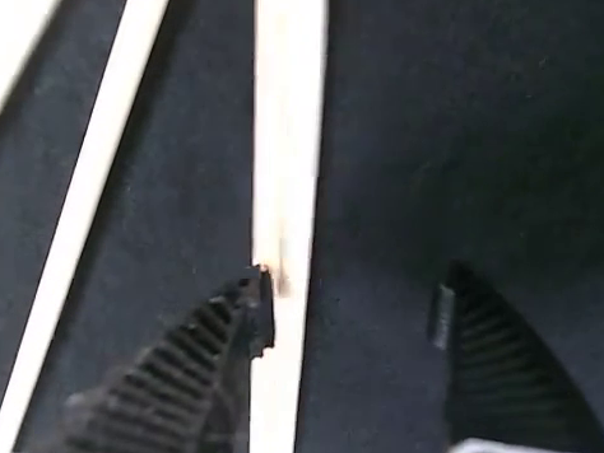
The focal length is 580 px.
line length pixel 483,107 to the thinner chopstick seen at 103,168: 77 millimeters
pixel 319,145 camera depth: 115 millimeters
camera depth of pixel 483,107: 110 millimeters
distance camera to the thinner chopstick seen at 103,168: 119 millimeters
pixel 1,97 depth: 113 millimeters
